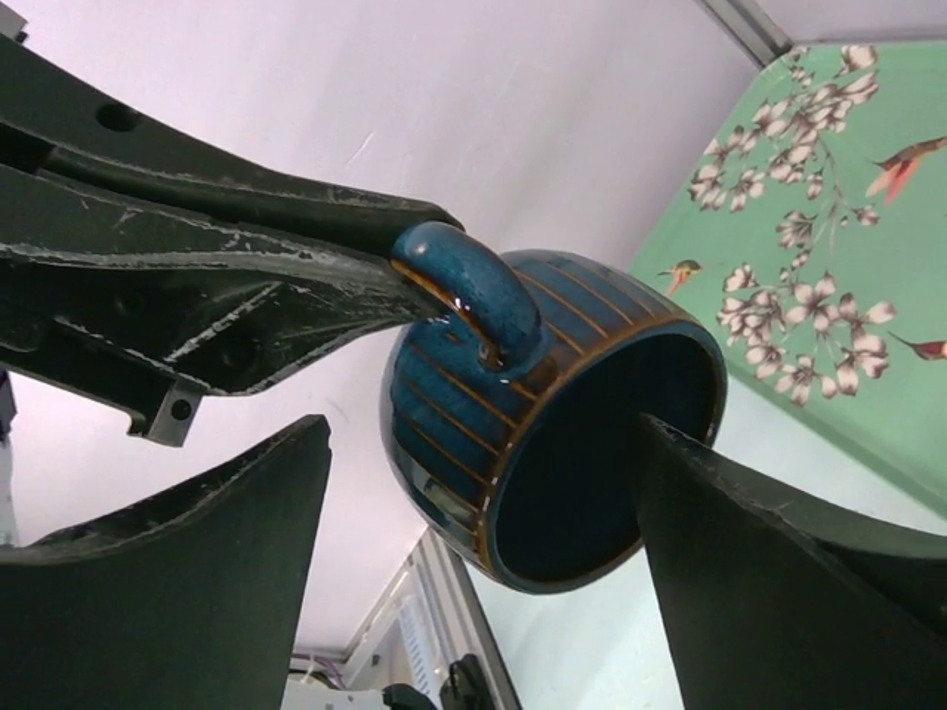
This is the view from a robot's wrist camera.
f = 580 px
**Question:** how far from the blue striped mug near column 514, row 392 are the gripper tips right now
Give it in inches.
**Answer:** 1.3 in

